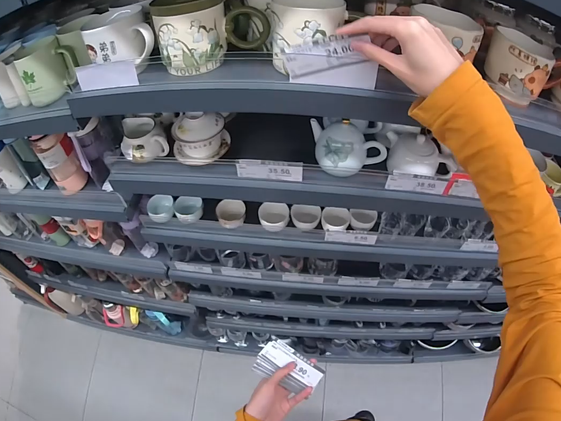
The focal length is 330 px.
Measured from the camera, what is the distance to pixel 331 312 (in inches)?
37.92

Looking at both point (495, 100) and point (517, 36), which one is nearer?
point (495, 100)

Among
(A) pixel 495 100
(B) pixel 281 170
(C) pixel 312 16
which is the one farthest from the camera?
(B) pixel 281 170

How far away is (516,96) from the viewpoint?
1.121 feet

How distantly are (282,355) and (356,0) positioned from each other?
0.653 metres

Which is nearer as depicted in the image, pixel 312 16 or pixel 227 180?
pixel 312 16

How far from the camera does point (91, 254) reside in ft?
2.923

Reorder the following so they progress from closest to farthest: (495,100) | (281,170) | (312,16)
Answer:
(495,100) < (312,16) < (281,170)

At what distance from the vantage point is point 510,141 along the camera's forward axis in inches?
9.63

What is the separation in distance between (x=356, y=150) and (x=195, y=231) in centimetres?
37.3

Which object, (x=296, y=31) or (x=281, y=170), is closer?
(x=296, y=31)

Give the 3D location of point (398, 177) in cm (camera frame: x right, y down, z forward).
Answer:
(18.1, -5.2, 47.7)

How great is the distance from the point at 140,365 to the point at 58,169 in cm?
116.9

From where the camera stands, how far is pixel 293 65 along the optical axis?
347 millimetres

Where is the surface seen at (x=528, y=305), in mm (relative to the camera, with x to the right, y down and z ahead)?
(260, 98, 259)

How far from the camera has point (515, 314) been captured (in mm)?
274

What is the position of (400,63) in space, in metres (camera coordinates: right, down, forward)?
(0.117, -0.145, 0.283)

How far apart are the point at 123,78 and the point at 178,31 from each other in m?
0.102

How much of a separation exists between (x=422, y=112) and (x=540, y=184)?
142 mm

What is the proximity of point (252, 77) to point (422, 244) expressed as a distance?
1.563 feet

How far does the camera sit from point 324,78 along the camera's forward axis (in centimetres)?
36.1

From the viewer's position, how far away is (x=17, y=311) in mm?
1584

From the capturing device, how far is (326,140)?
480mm
